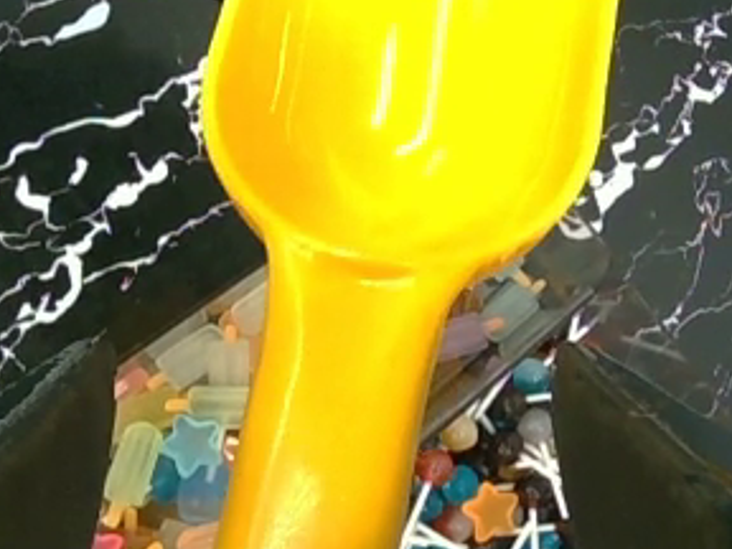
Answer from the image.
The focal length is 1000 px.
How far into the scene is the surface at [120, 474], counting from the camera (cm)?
I'd say 33.6 cm.
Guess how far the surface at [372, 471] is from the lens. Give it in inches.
5.0 in, roughly.
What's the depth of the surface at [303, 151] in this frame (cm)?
14.7 cm.
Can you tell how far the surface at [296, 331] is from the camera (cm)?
12.9 cm from the camera.
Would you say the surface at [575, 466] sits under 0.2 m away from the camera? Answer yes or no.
yes
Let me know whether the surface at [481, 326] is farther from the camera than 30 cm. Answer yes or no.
yes
